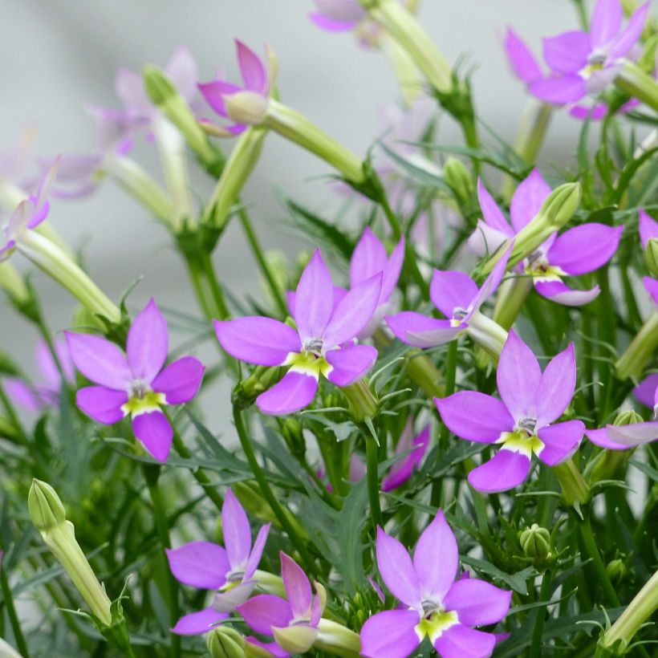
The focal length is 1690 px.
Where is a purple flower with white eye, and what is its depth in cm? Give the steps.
Pixel: (307, 339)
Edge pixels: (256, 399), (379, 291)
Span in pixels = √((379 - 256)² + (399 - 291)²) = 164 px
Real span ≈ 3.1 cm
Distance = focal length · real span / span in pixels = 1690 · 3.1 / 164 = 31.9 cm
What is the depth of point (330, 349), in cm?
31.7
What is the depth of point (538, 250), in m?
0.352
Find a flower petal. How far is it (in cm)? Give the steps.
Pixel: (518, 377)
Edge pixels: (513, 329), (521, 417)
Span in pixels = √((521 - 513)² + (417 - 329)²) = 88 px
Real span ≈ 1.6 cm
Distance = focal length · real span / span in pixels = 1690 · 1.6 / 88 = 30.7 cm
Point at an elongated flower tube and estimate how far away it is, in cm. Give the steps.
Pixel: (274, 115)
Edge pixels: (220, 79), (364, 176)
Span in pixels = √((364 - 220)² + (176 - 79)²) = 174 px
Real span ≈ 4.1 cm
Distance = focal length · real span / span in pixels = 1690 · 4.1 / 174 = 39.8 cm
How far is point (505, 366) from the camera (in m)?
0.311
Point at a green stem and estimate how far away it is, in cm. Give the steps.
Pixel: (270, 493)
Edge pixels: (233, 408), (311, 573)
Span in pixels = √((311 - 233)² + (573 - 408)²) = 183 px
Real span ≈ 3.6 cm
Distance = focal length · real span / span in pixels = 1690 · 3.6 / 183 = 33.2 cm
